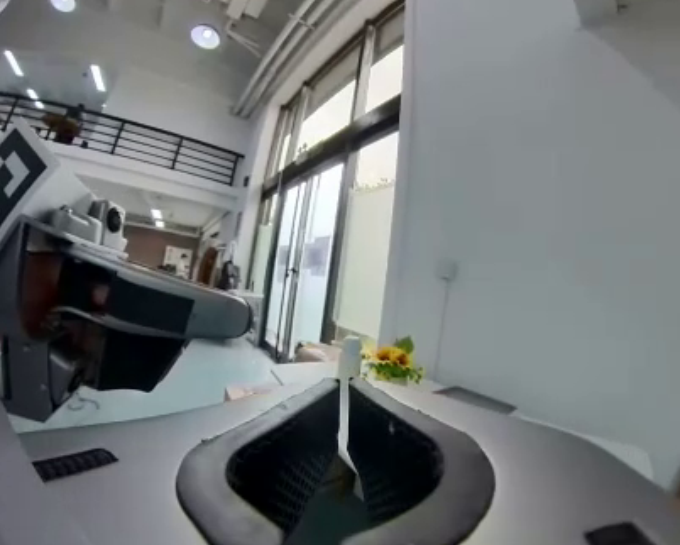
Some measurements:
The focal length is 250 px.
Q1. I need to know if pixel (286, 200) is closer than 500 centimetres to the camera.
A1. Yes.

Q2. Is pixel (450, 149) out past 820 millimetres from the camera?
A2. Yes.

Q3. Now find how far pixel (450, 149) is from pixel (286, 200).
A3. Estimated: 274.6 centimetres.

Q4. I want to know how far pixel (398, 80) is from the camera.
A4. 206.4 centimetres, roughly.

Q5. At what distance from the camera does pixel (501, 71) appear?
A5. 92.6 centimetres, roughly.

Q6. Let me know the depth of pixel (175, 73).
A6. Depth: 394.4 centimetres.

